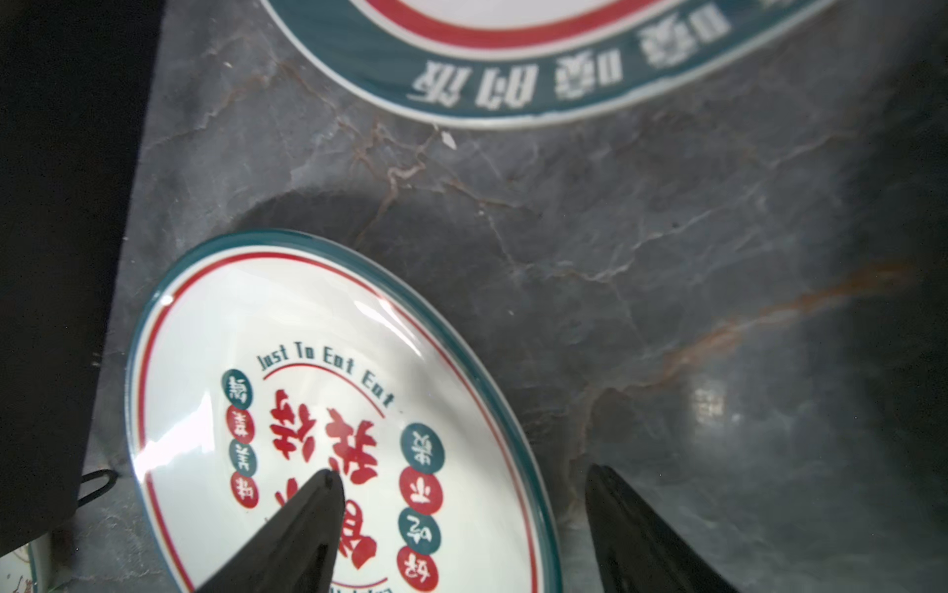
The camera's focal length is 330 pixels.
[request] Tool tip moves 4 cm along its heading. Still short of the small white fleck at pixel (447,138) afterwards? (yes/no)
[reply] yes
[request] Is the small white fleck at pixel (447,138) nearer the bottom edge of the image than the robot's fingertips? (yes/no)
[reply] No.
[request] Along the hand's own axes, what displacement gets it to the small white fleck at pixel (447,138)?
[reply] The TCP reaches the small white fleck at pixel (447,138) after a tool-frame translation of 0.7 cm to the left, 8.2 cm up and 5.5 cm forward.
